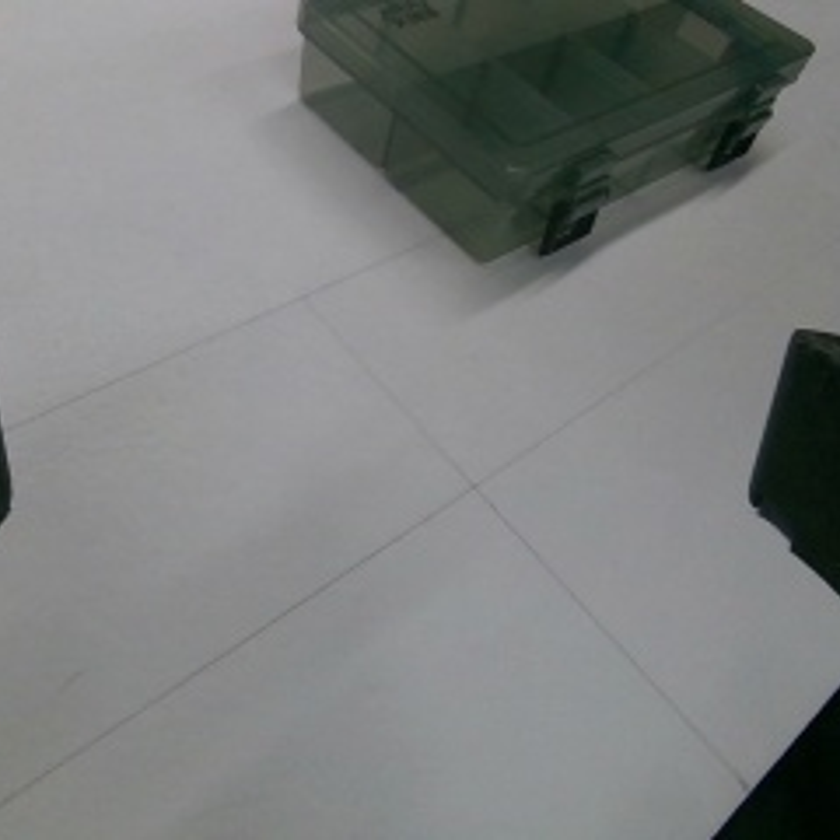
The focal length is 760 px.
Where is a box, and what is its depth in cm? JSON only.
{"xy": [526, 106], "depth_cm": 28.6}
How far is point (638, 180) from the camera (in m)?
0.33
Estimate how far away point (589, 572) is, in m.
0.23
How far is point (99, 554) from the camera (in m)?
0.21
